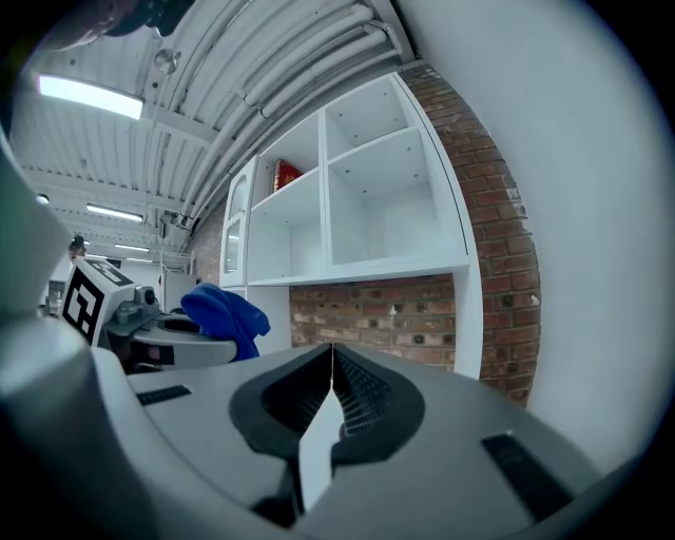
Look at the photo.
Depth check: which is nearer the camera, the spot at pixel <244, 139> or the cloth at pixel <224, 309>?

cloth at pixel <224, 309>

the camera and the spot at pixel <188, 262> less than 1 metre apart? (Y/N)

N

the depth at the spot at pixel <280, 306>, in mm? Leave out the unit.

720

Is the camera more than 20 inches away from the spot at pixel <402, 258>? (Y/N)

N

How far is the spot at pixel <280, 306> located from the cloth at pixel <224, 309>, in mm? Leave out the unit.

613

